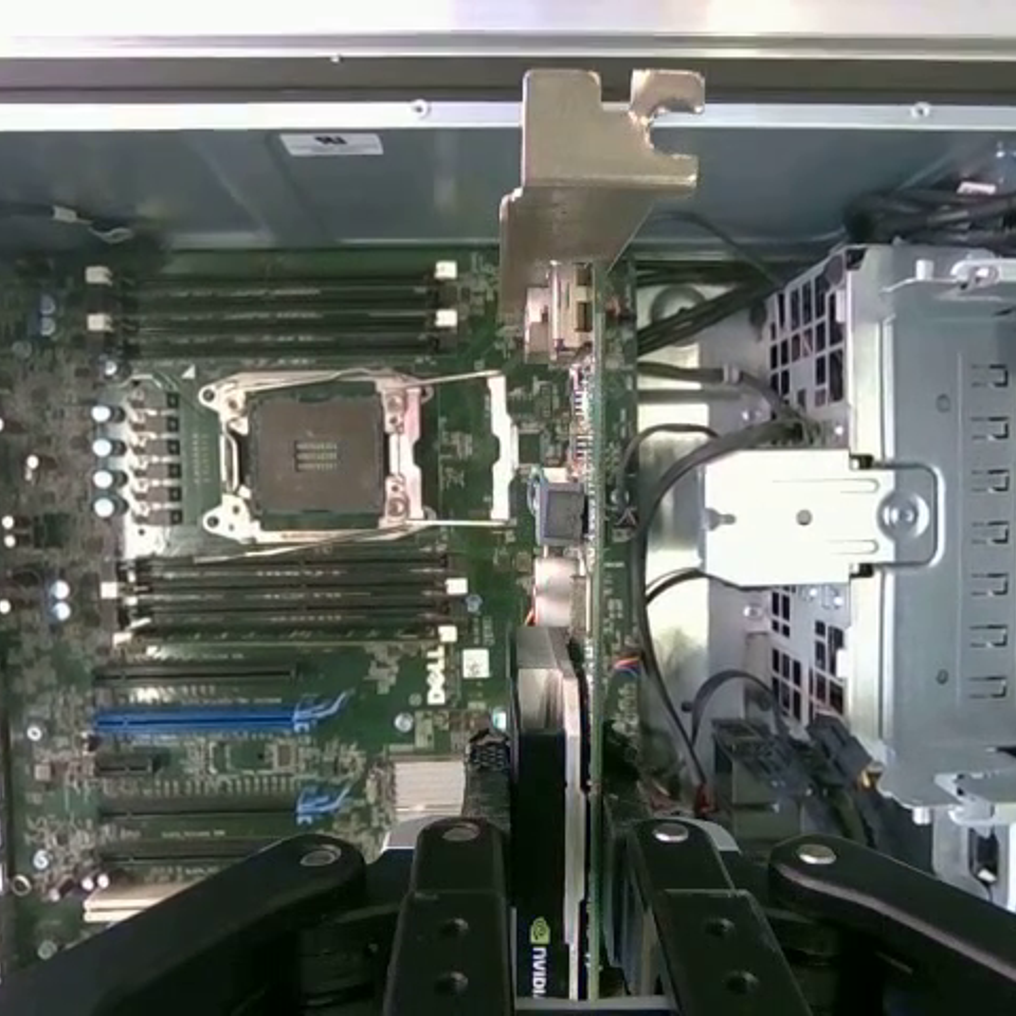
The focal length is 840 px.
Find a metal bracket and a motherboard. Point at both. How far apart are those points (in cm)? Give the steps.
Metal bracket: pixel (807, 517), depth ≈ 29.8 cm
Motherboard: pixel (252, 502), depth ≈ 36.8 cm
Difference in the image plane ≈ 22.1 cm
Depth difference = 36.8 − 29.8 = 7.0 cm
Straight-line distance = √(difference in the image plane² + depth difference²) = √(22.1² + 7.0²) = 23.2 cm
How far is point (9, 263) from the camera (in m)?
0.36
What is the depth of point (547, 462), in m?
0.37
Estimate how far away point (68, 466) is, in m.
0.37
